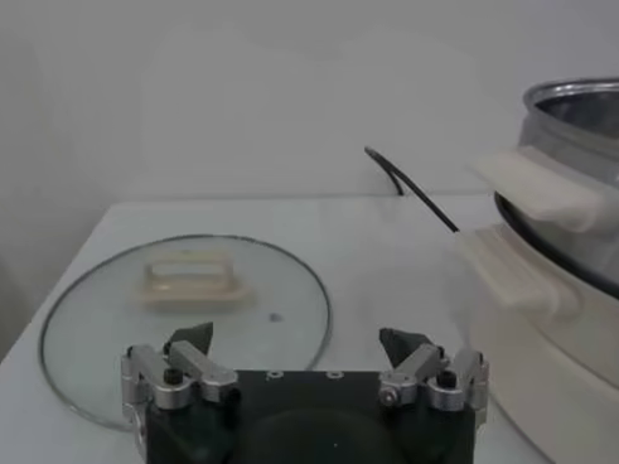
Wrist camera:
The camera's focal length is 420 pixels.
Ranking the spot at (221, 24) and the spot at (327, 327) by depth, the farther comes out as the spot at (221, 24).
The scene depth at the spot at (242, 402) is 14.7 centimetres.
From the spot at (182, 409) to the spot at (327, 327) it is 27.5 centimetres.
Seen from the camera, of the spot at (535, 167) and the spot at (140, 125) the further one is the spot at (140, 125).
Relative to the camera, the spot at (449, 88) sits at a depth of 60.0 centimetres.
The distance from the spot at (449, 88) to the spot at (242, 402) is 56.8 centimetres.
From the viewpoint of this photo, the spot at (182, 409) is 14.4 centimetres away.
The real-world distance between the spot at (140, 125) and the spot at (221, 24) is approximately 17.9 centimetres.
